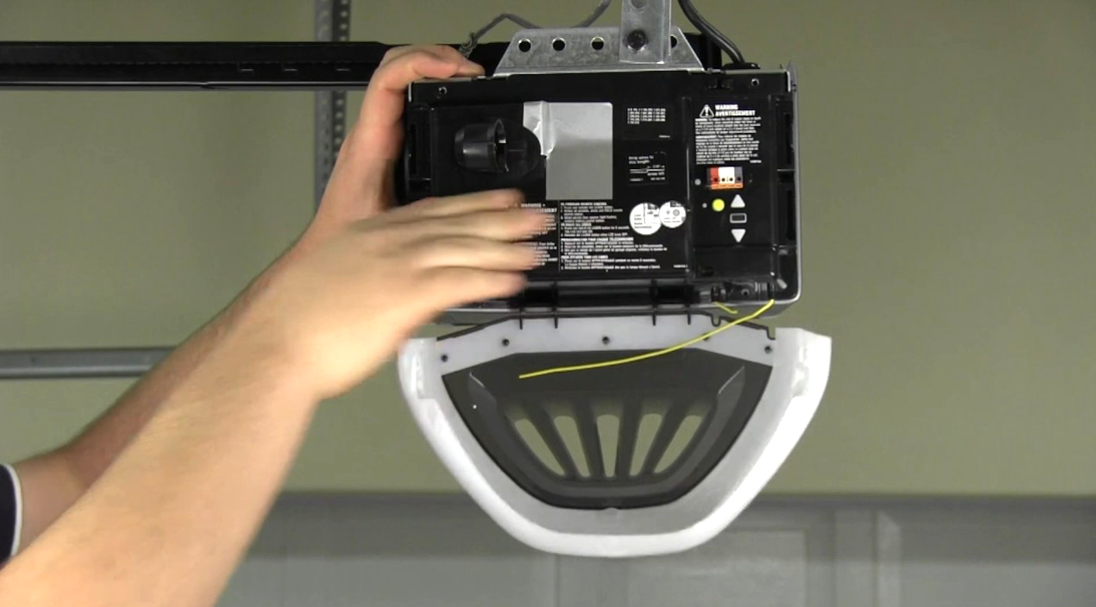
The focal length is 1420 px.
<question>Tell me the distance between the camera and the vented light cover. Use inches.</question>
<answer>39.6 in</answer>
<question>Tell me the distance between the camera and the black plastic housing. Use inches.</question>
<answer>36.9 in</answer>
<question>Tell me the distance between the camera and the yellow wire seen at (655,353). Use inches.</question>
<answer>37.9 in</answer>
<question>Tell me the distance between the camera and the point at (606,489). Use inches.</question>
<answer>39.3 in</answer>
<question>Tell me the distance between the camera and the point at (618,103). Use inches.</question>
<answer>37.1 in</answer>
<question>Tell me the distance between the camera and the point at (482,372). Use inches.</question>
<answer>38.9 in</answer>
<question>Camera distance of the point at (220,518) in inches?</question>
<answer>31.3 in</answer>
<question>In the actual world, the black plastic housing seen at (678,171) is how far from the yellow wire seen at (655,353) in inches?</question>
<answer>4.9 in</answer>
